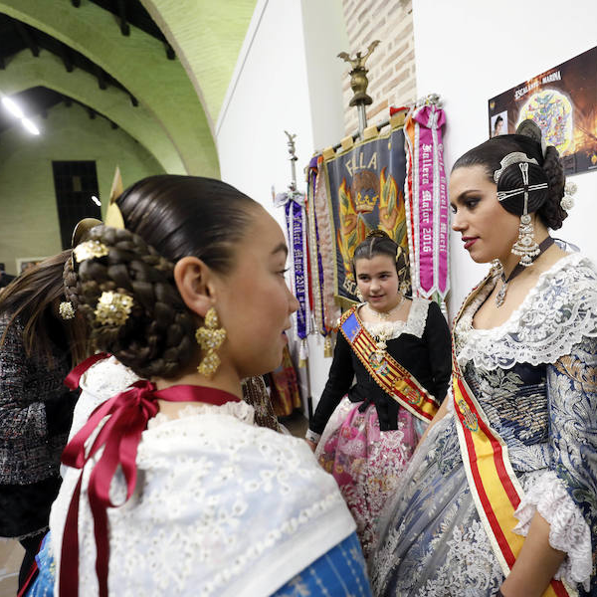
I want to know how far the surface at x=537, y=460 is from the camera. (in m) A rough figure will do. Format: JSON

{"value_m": 0.97}

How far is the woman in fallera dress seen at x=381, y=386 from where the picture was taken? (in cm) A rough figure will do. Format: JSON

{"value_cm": 155}

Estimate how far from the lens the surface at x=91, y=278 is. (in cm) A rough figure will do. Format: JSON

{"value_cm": 67}

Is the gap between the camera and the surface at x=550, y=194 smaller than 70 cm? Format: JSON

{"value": false}

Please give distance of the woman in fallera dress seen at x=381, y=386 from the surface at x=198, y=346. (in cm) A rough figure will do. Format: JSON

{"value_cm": 93}

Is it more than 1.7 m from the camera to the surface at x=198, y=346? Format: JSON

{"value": false}

